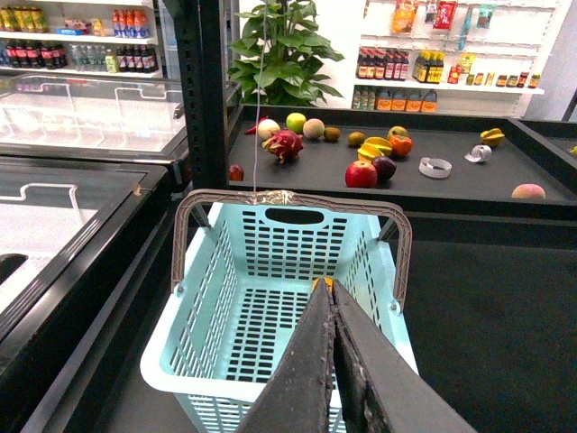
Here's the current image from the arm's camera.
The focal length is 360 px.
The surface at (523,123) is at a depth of 1.6m.
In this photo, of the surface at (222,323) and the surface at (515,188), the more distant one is the surface at (515,188).
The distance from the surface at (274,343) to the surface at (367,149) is 0.9m.
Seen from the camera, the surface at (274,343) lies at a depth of 0.6m.
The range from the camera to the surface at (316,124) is 1.4m.
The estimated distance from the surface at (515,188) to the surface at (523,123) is 0.6m.
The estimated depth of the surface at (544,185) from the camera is 1.2m.
